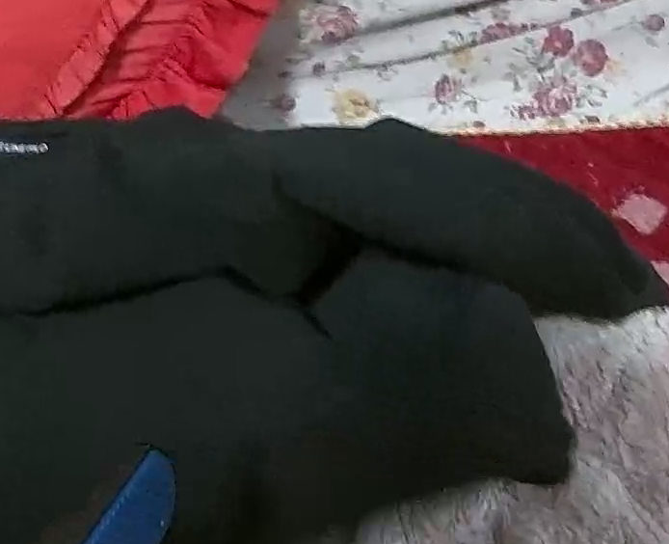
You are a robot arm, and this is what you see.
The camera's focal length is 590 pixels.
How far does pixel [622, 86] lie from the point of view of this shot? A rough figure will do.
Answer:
Its depth is about 35 cm.
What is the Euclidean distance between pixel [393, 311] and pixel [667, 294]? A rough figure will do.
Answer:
Just about 10 cm.
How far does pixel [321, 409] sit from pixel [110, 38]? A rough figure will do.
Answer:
About 25 cm apart.
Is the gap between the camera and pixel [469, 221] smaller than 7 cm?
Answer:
No
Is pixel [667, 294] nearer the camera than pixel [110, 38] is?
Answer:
Yes
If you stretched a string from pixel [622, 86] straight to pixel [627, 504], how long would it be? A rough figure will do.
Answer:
About 30 cm.
